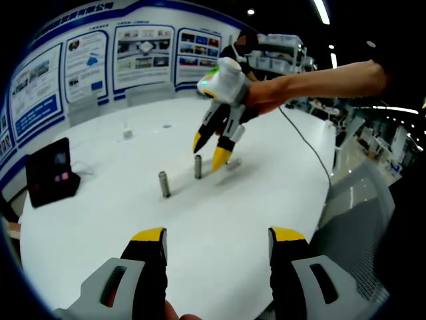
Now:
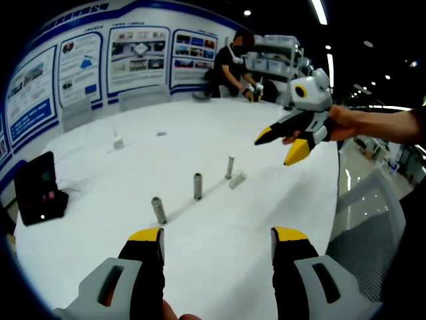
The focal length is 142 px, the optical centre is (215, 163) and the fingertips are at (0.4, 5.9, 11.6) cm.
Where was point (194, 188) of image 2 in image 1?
[195, 169]
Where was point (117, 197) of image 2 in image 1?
[126, 177]
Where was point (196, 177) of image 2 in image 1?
[197, 157]
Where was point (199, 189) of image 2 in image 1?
[199, 169]
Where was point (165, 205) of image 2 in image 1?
[169, 183]
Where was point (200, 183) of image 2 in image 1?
[200, 164]
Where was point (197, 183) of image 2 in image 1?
[197, 163]
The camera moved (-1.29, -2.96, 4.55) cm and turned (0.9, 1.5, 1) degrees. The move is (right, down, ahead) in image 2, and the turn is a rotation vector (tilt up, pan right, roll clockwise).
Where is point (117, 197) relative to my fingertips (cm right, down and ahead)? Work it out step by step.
In image 1: (126, 177)
Lens distortion: too large to triangulate
Depth by eye ~ 23.5 cm
Right of the camera ~ -20.2 cm
Down from the camera ~ 7.1 cm
Offset = (right, down, depth) - fingertips = (-20.2, 7.1, 23.5) - (0.4, 5.9, 11.6) = (-20.6, 1.2, 11.9) cm
Would the fingertips close on that exact spot? no
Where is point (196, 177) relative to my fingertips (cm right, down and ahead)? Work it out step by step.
In image 1: (197, 157)
Lens distortion: small
Corrected for the turn = (197, 157) rotated by (-0.9, -1.5, -1) degrees = (193, 160)
Disparity in y = 160 - 177 = -17 px
Pixels from centre = 160 - 163 = -3 px
Depth = (focal length * move down - pixels from centre * move ahead) / disparity = (142 * (-2.96) - (-3) * 4.55) / (-17) = (-420.32 - (-13.65)) / (-17) = -406.67 / (-17) = 23.9 cm
Right of the camera = (x - centre x) * depth / focal length = (196 - 215) * 23.9 / 142 = -3.2 cm
Down from the camera = (y - centre y) * depth / focal length = (177 - 163) * 23.9 / 142 = 2.4 cm
Offset = (right, down, depth) - fingertips = (-3.2, 2.4, 23.9) - (0.4, 5.9, 11.6) = (-3.6, -3.5, 12.3) cm
Would the fingertips close on that exact spot? no
